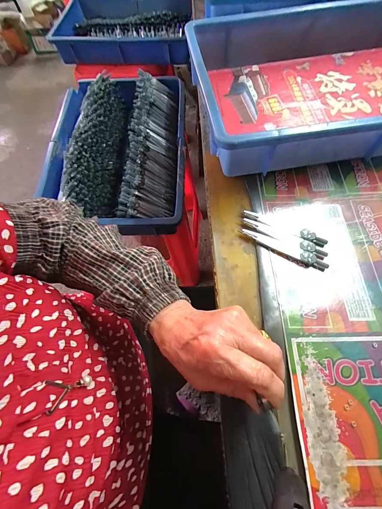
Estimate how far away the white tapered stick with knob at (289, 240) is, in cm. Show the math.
Edge pixels: (241, 232), (327, 253)
True size ≈ 11.2 cm
Size in the image = √((327 − 241)² + (253 − 232)²) = 89 px
Focal length ≈ 250 px
Depth = focal length × true size ÷ size in the image = 250 × 11.2 ÷ 89 = 31.5 cm
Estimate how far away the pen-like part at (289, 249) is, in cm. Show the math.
Edge pixels: (242, 235), (328, 267)
True size ≈ 11.4 cm
Size in the image = √((328 − 242)² + (267 − 235)²) = 92 px
Depth = focal length × true size ÷ size in the image = 250 × 11.4 ÷ 92 = 31.0 cm
